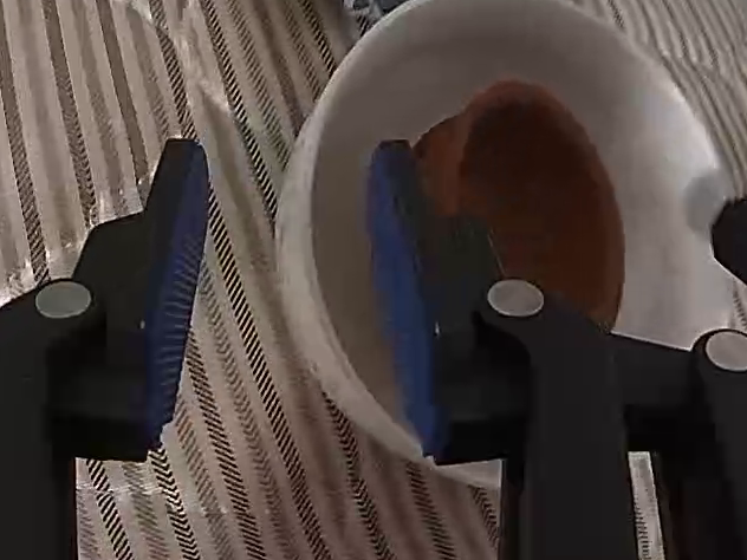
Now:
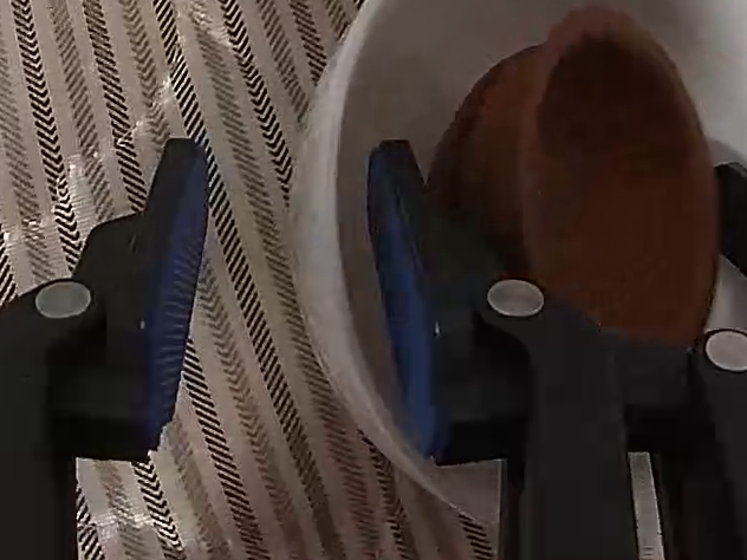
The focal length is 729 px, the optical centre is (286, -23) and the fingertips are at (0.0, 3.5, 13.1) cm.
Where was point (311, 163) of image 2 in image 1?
[293, 208]
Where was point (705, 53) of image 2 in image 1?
[613, 122]
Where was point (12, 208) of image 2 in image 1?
[53, 232]
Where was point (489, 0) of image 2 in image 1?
[437, 74]
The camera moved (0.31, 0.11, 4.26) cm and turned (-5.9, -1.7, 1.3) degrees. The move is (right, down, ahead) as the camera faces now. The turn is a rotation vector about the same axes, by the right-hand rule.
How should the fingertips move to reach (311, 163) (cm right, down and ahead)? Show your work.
Match in image 1: (293, 208)
Lens distortion: too large to triangulate
Depth by eye ~ 10.1 cm
Right of the camera = (x - centre x) * depth / focal length = (311 - 286) * 10.1 / 729 = 0.3 cm
Down from the camera = (y - centre y) * depth / focal length = (163 - (-23)) * 10.1 / 729 = 2.6 cm
Offset = (right, down, depth) - fingertips = (0.3, 2.6, 10.1) - (0.0, 3.5, 13.1) = (0.3, -0.9, -3.0) cm
Between the fingers? maybe
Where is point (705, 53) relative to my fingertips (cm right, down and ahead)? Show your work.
Match in image 1: (613, 122)
Lens distortion: too large to triangulate
Depth by eye ~ 14.3 cm
Right of the camera ~ 9.4 cm
Down from the camera ~ 1.7 cm
Offset = (right, down, depth) - fingertips = (9.4, 1.7, 14.3) - (0.0, 3.5, 13.1) = (9.4, -1.8, 1.2) cm
Between the fingers? no
